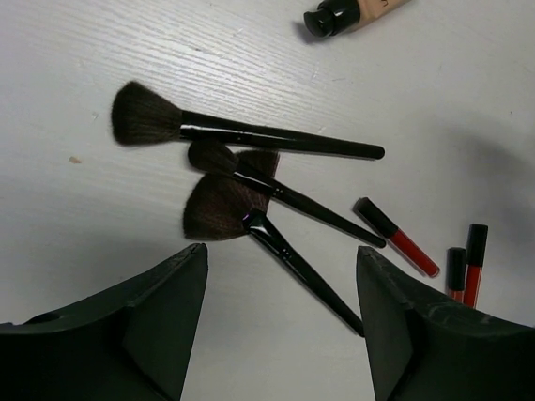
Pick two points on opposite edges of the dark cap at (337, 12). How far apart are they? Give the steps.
Physical span ≈ 3.5 cm
Endpoints: (309, 29), (357, 1)
Apparent span = √((357 - 309)² + (29 - 1)²) = 56 px
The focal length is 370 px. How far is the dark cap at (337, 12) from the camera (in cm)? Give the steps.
Depth = focal length × physical span / apparent span = 370 × 3.5 / 56 = 23.1 cm
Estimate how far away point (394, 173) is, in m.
0.300
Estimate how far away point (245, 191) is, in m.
0.252
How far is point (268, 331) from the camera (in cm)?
28.5
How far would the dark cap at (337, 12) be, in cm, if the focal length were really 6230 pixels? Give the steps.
Depth = focal length × physical span / apparent span = 6230 × 3.5 / 56 = 389.4 cm
